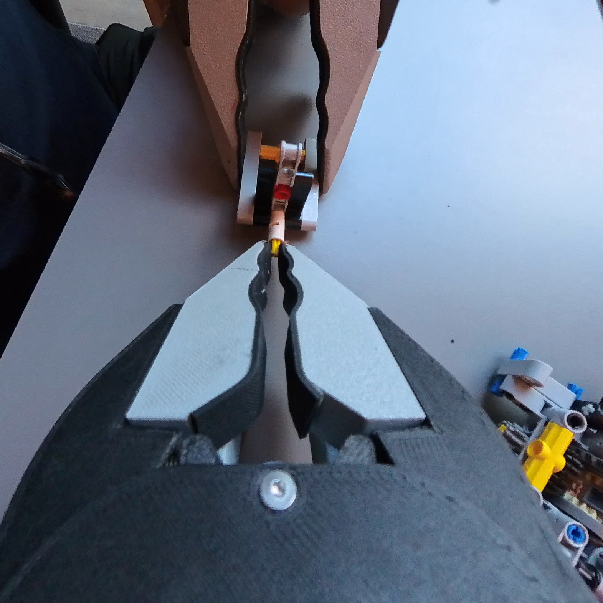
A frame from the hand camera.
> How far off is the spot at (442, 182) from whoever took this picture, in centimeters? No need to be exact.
About 17cm
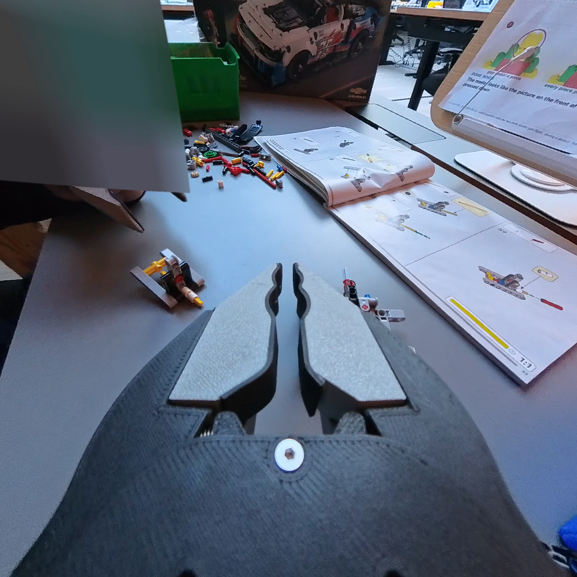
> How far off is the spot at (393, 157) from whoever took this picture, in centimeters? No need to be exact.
About 38cm
